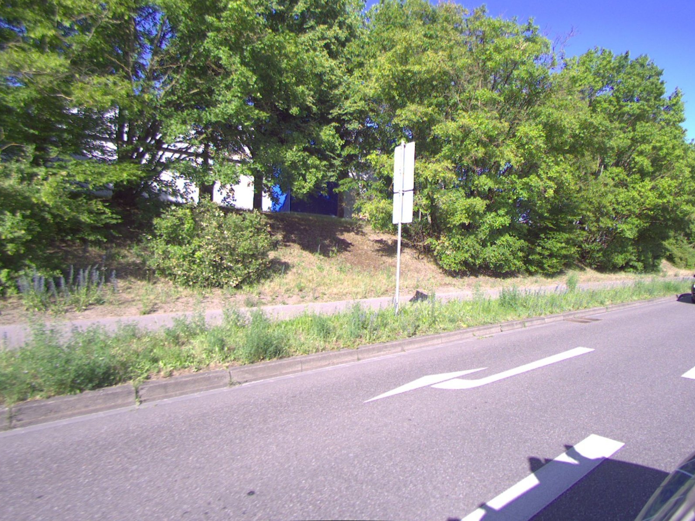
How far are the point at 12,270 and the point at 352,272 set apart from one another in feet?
29.6

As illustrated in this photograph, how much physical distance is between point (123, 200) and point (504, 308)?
36.9ft

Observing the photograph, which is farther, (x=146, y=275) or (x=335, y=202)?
(x=335, y=202)

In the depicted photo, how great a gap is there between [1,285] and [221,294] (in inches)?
160

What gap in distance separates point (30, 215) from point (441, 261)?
12941 millimetres

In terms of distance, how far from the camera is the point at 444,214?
16913mm

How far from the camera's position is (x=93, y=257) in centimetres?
1005

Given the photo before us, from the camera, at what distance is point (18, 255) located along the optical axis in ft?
28.1

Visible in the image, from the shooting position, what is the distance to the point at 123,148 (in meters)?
13.1

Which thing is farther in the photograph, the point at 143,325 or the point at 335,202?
the point at 335,202

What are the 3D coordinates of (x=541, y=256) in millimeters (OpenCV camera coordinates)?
(9798, -180, 21936)

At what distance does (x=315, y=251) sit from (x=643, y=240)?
26636 millimetres

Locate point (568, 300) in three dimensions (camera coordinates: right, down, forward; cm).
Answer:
(625, 109, 1225)

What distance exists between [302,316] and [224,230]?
16.1 ft

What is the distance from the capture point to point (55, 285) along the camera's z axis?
24.6ft

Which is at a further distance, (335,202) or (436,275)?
(335,202)

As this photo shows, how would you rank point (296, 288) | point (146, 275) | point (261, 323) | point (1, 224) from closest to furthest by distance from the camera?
point (261, 323), point (1, 224), point (146, 275), point (296, 288)

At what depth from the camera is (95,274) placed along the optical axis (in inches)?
339

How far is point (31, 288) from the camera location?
303 inches

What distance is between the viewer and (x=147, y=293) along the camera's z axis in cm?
924

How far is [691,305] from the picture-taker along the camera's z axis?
14362mm

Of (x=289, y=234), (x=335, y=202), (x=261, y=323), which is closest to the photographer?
(x=261, y=323)

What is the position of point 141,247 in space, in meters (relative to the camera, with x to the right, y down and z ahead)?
(-5.24, -0.32, 10.90)
